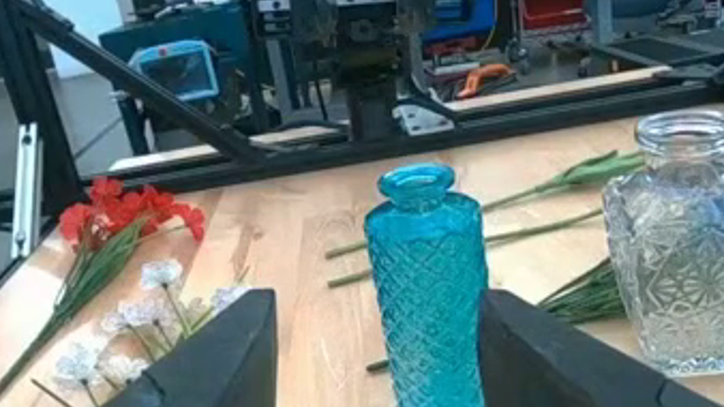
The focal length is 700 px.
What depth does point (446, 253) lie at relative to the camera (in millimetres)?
303

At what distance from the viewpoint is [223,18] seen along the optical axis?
272.4 centimetres

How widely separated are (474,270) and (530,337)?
0.744 feet

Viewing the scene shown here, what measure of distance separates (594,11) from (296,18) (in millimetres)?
3155

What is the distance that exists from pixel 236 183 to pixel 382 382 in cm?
42.6

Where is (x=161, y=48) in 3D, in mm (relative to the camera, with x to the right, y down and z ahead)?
(-800, -620, 2698)

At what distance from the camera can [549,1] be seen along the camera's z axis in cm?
469.0

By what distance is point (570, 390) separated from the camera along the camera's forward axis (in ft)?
0.252

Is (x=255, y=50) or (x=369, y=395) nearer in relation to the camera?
(x=369, y=395)

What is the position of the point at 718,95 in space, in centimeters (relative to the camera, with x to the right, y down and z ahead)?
(37.7, -11.5, 75.3)

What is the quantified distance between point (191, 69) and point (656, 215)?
8.619 feet

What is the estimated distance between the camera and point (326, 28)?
52.8 cm

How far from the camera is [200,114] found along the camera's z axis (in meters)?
0.755

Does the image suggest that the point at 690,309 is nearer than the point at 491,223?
Yes

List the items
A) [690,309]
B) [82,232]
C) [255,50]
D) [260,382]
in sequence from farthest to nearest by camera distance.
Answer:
[255,50], [82,232], [690,309], [260,382]

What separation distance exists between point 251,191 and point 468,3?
1.001 feet

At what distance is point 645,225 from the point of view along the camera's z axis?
316 mm

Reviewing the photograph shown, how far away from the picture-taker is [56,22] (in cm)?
70.0

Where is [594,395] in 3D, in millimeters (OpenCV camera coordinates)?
(24, 20, 74)

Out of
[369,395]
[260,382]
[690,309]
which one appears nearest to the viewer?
[260,382]

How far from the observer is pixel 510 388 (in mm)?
92

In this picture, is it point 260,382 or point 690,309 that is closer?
point 260,382

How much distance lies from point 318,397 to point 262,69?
2.602m
